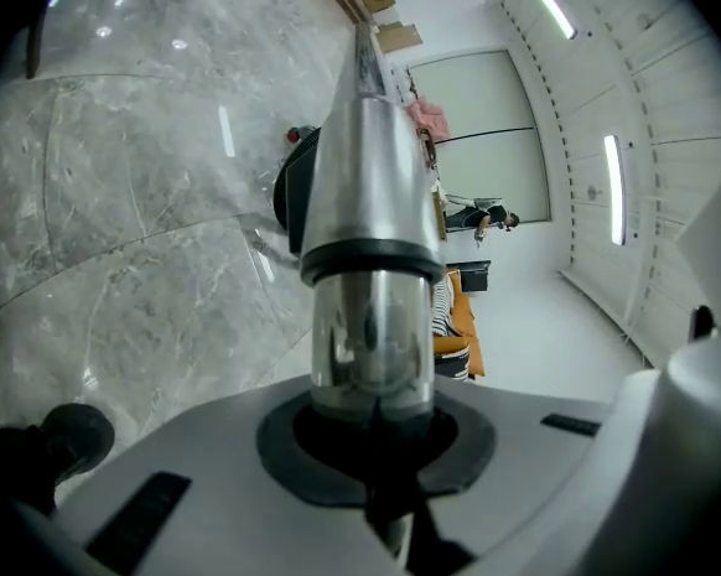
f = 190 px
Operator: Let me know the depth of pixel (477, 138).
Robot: 242.8 centimeters
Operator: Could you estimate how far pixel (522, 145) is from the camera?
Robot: 214.8 centimeters
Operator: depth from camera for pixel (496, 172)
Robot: 257.5 centimeters
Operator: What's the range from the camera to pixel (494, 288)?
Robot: 305.7 centimeters
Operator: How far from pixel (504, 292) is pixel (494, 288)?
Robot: 25.2 centimeters
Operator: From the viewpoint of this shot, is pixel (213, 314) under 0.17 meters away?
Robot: No
